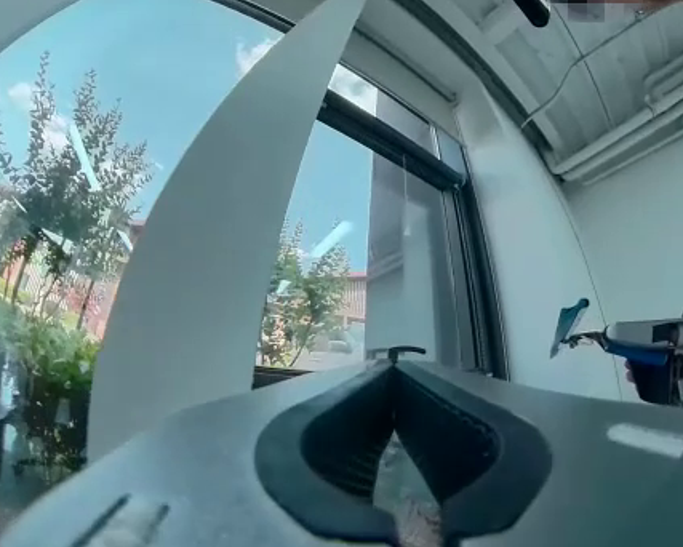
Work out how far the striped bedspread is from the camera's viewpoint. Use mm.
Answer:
Not in the image.
Need depth of the spot at pixel 482,162 from the camera. Use mm.
Answer:
878
